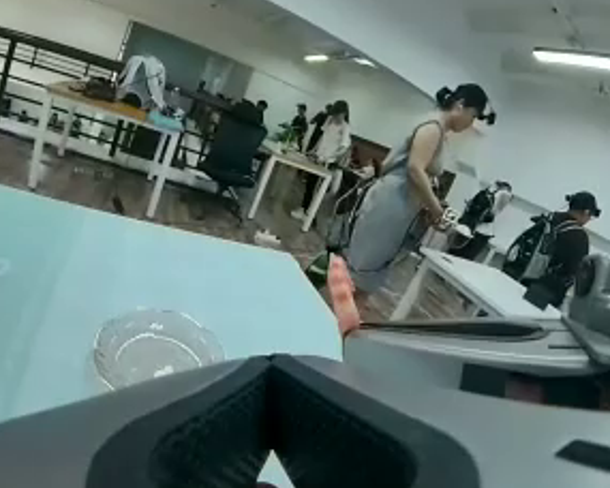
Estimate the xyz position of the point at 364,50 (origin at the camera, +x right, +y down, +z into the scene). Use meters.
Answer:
(0.674, -2.001, 3.023)

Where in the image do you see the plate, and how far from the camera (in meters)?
(155,349), 0.359 meters

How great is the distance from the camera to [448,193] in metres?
4.816

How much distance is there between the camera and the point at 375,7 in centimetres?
286.1

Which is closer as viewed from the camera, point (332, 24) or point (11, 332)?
point (11, 332)

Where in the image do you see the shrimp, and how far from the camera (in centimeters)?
(339, 296), 17.6 centimeters

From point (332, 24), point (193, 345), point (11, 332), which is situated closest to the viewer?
point (11, 332)

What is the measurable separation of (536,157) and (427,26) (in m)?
2.189

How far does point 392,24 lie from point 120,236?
3.666 meters

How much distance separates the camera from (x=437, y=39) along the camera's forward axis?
3312 mm

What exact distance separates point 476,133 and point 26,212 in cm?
528.2

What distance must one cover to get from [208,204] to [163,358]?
2.632 metres

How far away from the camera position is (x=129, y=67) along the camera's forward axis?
1736 mm

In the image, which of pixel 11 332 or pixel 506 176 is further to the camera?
pixel 506 176

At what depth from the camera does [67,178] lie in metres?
1.955

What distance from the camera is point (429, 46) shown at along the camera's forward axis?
3302mm

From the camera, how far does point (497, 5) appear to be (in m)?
2.829

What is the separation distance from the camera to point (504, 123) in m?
4.148

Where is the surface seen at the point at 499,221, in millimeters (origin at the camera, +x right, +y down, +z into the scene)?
(2655, -255, 4149)
